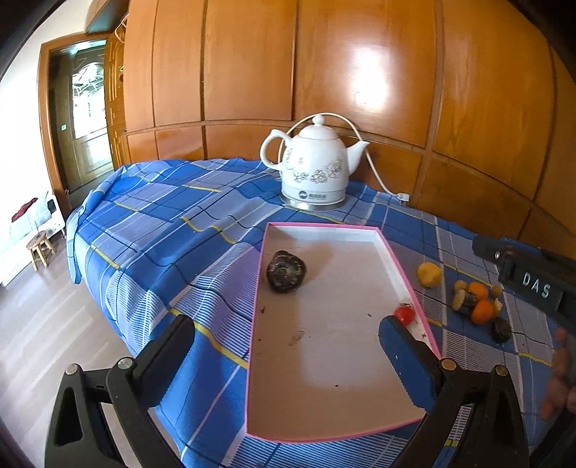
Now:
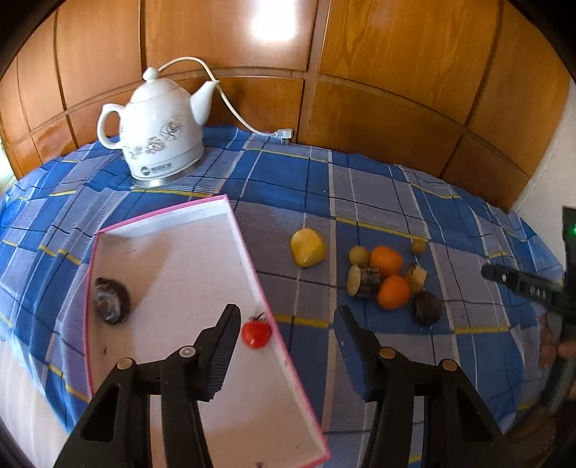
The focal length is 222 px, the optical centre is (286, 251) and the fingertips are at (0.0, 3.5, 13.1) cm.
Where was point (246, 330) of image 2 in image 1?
[398, 311]
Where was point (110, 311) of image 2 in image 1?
[286, 278]
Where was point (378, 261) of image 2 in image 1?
[474, 290]
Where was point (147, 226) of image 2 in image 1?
[311, 233]
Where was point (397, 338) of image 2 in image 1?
[482, 345]
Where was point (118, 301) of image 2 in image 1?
[299, 273]
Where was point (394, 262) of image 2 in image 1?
[483, 293]
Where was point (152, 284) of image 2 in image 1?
[316, 274]
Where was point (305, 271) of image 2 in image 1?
[427, 290]
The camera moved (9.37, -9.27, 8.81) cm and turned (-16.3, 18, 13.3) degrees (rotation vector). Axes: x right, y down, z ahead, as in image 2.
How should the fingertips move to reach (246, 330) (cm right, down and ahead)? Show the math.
Match in image 1: (398, 311)
Lens distortion: large, but it has little effect on this depth
With the camera's turn undone = (398, 311) rotated by (16.3, -18, -13.3) degrees = (321, 227)
Shift in y = 227 − 330 = -103 px
Pixels from centre = 227 − 251 = -24 px
Depth = (focal length × move down − pixels from centre × move ahead) ÷ shift = (222 × (-9.27) − (-24) × 8.81) ÷ (-103) = (-2057.94 − (-211.44)) ÷ (-103) = -1846.5 ÷ (-103) = 17.9 cm
Right of the camera ≈ -3.4 cm
Down from the camera ≈ 6.8 cm
Offset = (right, down, depth) − fingertips = (-3.4, 6.8, 17.9) − (0.0, 3.5, 13.1) = (-3.4, 3.3, 4.8) cm
Would the fingertips close on that exact spot? no
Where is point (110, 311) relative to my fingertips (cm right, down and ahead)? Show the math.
Match in image 1: (286, 278)
Lens distortion: too large to triangulate
Depth by eye ≈ 16.5 cm
Right of the camera ≈ -17.7 cm
Down from the camera ≈ 6.1 cm
Offset = (right, down, depth) − fingertips = (-17.7, 6.1, 16.5) − (0.0, 3.5, 13.1) = (-17.7, 2.6, 3.4) cm
Would the fingertips close on that exact spot? no
